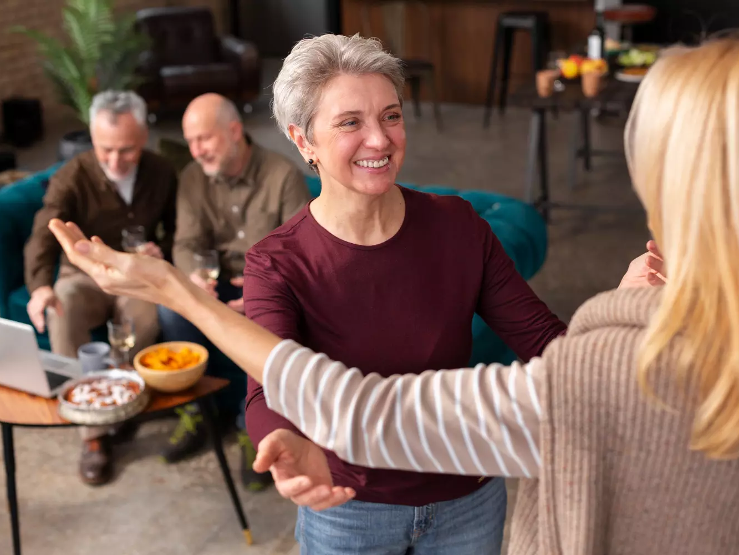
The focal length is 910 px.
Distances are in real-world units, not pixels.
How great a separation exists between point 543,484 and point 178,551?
209 centimetres

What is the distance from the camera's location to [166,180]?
3594 millimetres

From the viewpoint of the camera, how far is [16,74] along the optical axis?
311 inches

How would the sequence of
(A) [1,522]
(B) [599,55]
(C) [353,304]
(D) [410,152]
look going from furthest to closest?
(D) [410,152]
(B) [599,55]
(A) [1,522]
(C) [353,304]

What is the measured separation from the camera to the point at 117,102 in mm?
3455

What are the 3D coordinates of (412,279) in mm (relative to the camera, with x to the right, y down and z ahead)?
(72, 3, 1519)

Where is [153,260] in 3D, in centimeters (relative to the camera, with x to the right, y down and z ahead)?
(-25, -2, 104)

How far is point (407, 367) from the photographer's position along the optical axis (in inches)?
59.3

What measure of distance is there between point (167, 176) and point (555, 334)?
238 cm

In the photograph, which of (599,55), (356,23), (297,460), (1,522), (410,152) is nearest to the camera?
(297,460)

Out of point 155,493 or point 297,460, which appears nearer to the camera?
point 297,460

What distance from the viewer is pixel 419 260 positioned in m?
1.54

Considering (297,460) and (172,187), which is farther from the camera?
(172,187)

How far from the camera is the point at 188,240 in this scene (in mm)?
3401

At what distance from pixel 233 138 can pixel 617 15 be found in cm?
508

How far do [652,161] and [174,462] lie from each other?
8.77ft

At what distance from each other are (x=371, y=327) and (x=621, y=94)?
391cm

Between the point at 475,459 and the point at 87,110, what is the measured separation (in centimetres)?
572

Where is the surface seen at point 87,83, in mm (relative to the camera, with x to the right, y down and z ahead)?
(-1906, -1312, 6148)

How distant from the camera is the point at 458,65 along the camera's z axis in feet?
28.6

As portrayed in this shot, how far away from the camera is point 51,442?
11.2 ft

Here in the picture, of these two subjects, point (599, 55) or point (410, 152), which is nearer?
point (599, 55)

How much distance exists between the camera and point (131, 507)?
3.01m
